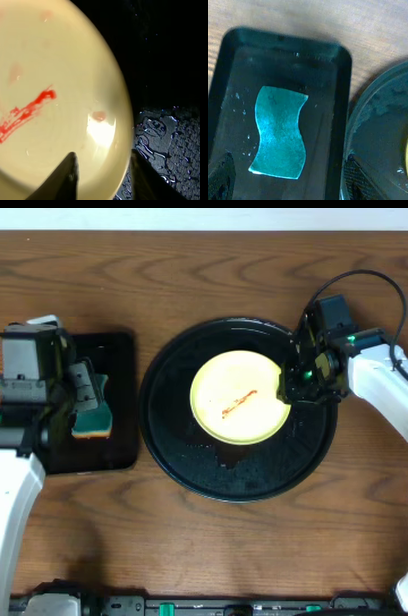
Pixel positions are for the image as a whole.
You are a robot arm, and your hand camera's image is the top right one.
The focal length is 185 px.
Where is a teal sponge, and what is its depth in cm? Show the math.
Position in the image: (279, 132)
Edge pixels: (275, 177), (284, 89)
Size in the image = sqrt((284 - 275)^2 + (177 - 89)^2) = 88 px
True size: about 11.4 cm
Depth = focal length * true size / size in the image = 185 * 11.4 / 88 = 24.0 cm
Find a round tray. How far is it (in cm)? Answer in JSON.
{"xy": [379, 109], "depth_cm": 28.9}
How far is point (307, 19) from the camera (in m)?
0.32
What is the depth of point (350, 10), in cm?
32.7
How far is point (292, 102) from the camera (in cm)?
25.3
